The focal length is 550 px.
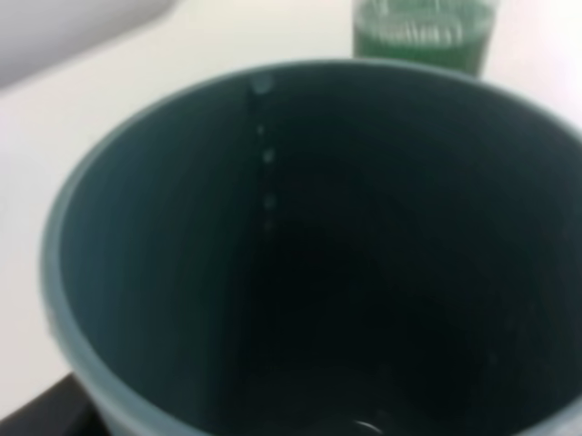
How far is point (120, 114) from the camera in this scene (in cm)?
30.6

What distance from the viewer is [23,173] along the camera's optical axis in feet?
0.856

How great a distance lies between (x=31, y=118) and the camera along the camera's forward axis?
0.998 ft

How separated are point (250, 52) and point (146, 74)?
7.0 centimetres

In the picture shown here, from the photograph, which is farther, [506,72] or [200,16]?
[200,16]

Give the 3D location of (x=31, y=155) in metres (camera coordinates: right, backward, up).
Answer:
(-0.127, -0.273, 0.029)

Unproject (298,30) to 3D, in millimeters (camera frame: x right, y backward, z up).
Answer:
(6, -393, 130)

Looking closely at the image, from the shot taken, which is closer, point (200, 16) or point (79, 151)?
point (79, 151)

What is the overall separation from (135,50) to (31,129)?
0.110m

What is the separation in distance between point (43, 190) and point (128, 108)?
80 millimetres

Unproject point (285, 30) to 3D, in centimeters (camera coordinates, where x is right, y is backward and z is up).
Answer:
(-0.3, -39.4, 13.1)

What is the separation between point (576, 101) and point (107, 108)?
25.7 cm

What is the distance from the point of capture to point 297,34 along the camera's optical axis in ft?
1.276

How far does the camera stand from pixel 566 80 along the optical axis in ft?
1.048

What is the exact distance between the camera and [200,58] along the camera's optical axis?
0.363m

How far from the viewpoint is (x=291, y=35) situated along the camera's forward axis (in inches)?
15.22

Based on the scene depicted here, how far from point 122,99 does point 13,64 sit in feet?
0.411

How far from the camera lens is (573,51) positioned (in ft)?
1.144

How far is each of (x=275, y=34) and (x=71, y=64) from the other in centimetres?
13.7

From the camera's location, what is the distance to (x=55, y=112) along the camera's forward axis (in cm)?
31.0
